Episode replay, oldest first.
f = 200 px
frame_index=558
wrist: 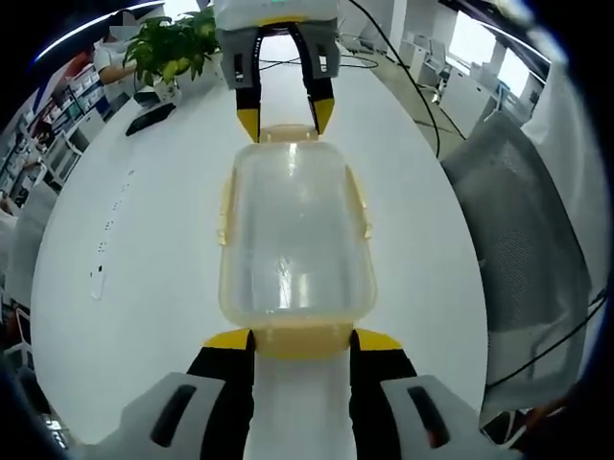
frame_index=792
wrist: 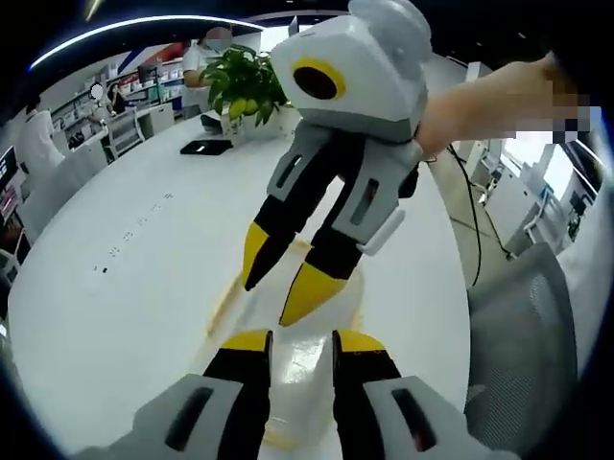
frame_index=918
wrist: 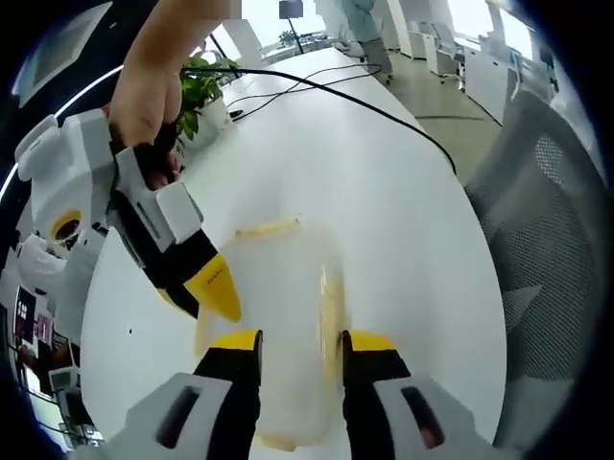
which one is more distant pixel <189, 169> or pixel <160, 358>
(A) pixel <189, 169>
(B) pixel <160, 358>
(A) pixel <189, 169>

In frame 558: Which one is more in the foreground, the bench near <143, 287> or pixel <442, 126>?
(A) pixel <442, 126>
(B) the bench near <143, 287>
(B) the bench near <143, 287>

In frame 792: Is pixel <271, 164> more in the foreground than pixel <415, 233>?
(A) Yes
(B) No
(B) No

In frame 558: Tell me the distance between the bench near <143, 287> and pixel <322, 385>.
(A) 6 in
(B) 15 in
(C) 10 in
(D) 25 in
(C) 10 in

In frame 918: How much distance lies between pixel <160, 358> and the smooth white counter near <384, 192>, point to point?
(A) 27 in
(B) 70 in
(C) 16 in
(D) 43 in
(C) 16 in

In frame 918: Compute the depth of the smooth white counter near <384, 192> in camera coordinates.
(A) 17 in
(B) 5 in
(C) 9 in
(C) 9 in

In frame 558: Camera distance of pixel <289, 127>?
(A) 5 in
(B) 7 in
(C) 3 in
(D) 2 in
(B) 7 in

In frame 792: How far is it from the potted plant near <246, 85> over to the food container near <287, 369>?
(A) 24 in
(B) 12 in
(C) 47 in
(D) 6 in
(A) 24 in

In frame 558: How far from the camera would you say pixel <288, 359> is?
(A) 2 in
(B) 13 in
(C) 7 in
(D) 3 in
(C) 7 in

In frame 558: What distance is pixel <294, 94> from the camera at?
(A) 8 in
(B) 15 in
(B) 15 in

